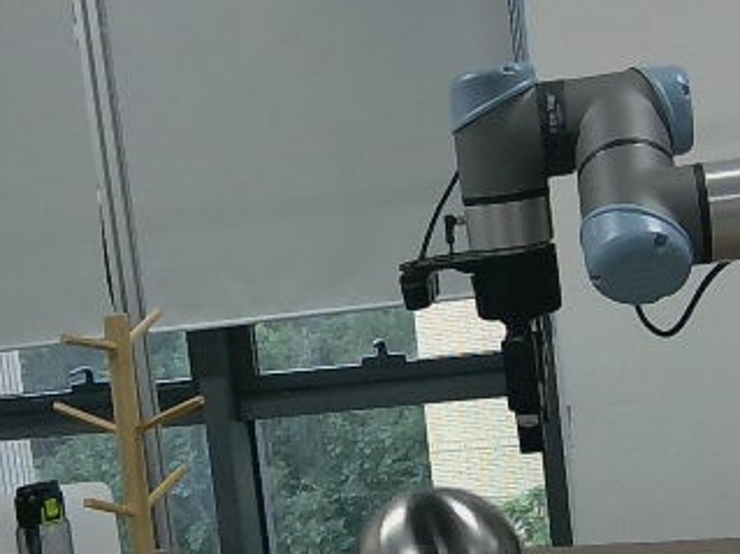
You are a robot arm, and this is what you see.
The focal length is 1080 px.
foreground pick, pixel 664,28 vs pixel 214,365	pixel 664,28
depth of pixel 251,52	2.56 m
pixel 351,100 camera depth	2.52 m
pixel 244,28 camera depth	2.56 m
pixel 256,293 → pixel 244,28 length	0.62 m
